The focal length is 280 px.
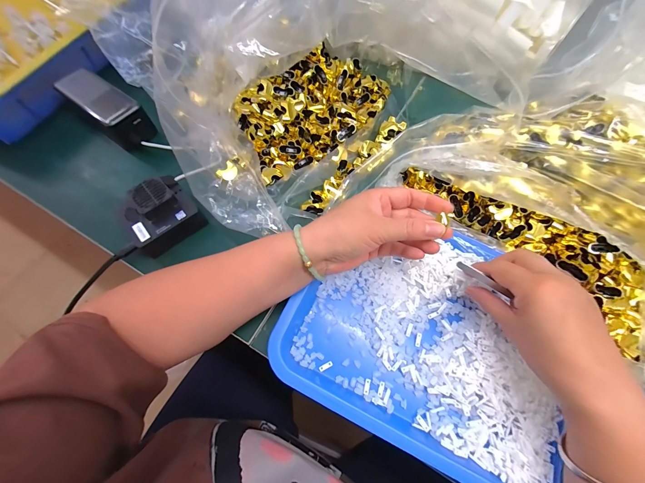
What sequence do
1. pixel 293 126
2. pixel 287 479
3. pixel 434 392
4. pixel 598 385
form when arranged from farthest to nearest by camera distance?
pixel 293 126
pixel 434 392
pixel 287 479
pixel 598 385

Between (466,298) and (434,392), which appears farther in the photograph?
(466,298)

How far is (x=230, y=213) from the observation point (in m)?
0.322

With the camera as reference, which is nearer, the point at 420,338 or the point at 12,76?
the point at 420,338

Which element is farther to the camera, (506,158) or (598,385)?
(506,158)

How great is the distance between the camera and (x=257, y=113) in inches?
14.63

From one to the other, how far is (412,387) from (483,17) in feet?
1.604

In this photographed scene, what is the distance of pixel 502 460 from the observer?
250mm

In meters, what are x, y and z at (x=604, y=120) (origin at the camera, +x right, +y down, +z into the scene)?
(0.338, -0.146, 0.335)

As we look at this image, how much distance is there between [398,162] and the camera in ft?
1.124

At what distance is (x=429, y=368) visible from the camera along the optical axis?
28.2 cm

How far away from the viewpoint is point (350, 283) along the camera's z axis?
32.2 cm

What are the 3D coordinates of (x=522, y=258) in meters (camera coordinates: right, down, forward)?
(0.187, 0.016, 0.262)

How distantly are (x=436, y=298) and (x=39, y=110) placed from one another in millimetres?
602

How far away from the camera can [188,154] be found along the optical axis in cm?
32.8

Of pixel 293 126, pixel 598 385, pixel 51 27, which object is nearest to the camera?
pixel 598 385

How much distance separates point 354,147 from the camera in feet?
1.317

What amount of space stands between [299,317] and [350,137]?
255mm

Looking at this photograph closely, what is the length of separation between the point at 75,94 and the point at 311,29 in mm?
336

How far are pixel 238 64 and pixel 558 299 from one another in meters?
0.379

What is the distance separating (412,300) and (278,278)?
5.83 inches

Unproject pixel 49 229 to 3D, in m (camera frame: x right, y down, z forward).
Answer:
(-1.211, -0.053, 1.241)

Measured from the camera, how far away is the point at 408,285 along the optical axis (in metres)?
0.310
